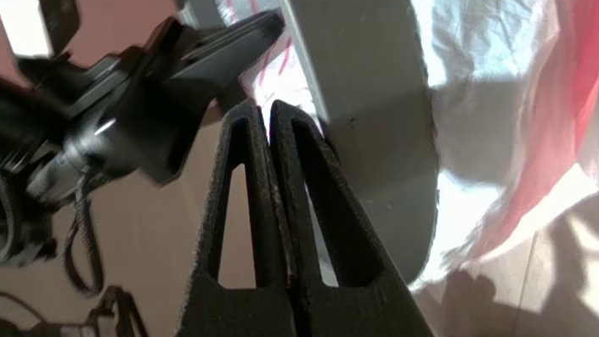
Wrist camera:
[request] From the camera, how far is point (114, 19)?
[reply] 59.8 centimeters from the camera.
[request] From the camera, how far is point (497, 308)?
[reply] 65.2 centimeters from the camera.
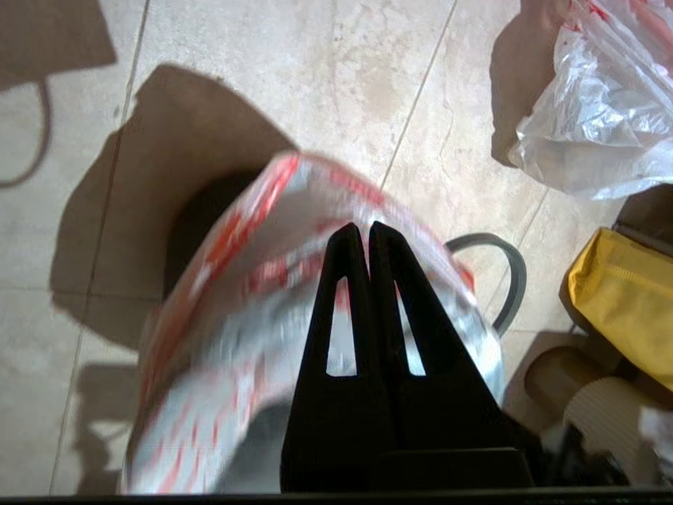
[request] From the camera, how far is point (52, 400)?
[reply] 50.8 centimeters from the camera.
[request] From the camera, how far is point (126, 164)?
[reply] 44.0 centimeters from the camera.
